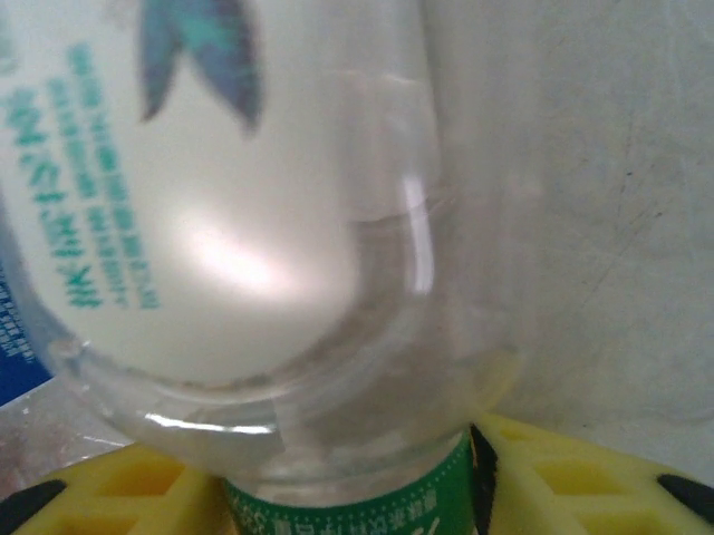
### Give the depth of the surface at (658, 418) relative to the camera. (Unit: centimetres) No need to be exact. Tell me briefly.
Measured from the camera, the surface at (658, 418) is 8 cm away.

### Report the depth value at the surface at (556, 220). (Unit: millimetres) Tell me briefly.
From where the picture was taken, the surface at (556, 220) is about 80 mm away.

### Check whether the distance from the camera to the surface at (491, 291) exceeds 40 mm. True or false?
True

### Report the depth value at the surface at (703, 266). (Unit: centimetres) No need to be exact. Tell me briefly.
The surface at (703, 266) is at a depth of 8 cm.

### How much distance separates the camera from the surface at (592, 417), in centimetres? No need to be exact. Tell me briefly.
The surface at (592, 417) sits 9 cm from the camera.

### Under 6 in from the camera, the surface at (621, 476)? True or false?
True

